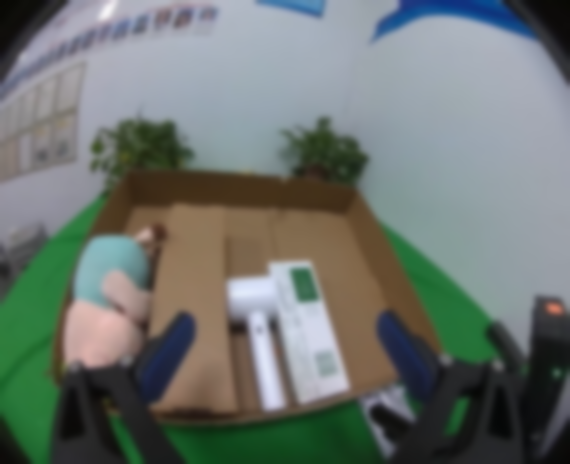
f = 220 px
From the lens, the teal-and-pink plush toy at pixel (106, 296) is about 15.1 centimetres away.
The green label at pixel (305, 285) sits 28.7 centimetres from the camera.
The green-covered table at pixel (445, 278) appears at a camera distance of 54.9 centimetres.
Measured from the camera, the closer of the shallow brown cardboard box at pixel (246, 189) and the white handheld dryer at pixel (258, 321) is the white handheld dryer.
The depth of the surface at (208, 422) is 13.1 centimetres.
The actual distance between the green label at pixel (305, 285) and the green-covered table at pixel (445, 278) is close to 55.1 centimetres.
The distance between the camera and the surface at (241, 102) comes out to 102.9 centimetres.
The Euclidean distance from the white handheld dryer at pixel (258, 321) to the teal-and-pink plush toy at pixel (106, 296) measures 16.7 centimetres.
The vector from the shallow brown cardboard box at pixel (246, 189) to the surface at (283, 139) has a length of 96.3 centimetres.
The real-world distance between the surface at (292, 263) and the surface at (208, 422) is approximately 23.0 centimetres.
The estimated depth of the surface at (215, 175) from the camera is 36.9 centimetres.
